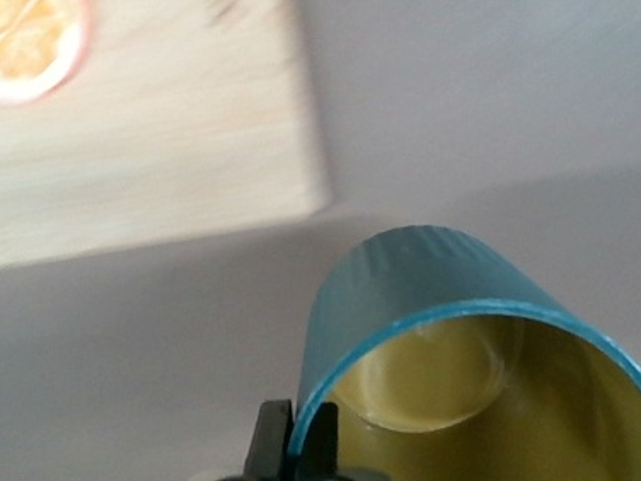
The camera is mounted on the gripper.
1. Tell me the distance from the camera to point (270, 89).
11 in.
2. Which one is more distant from the lens: point (433, 350) or point (207, 26)?
Point (207, 26).
3. depth of point (553, 60)
11 in.
4. Estimate the true distance between point (328, 5) and point (433, 350).
6 in.
5. In the actual world, point (207, 26) is how far from point (493, 133)?
5 in.
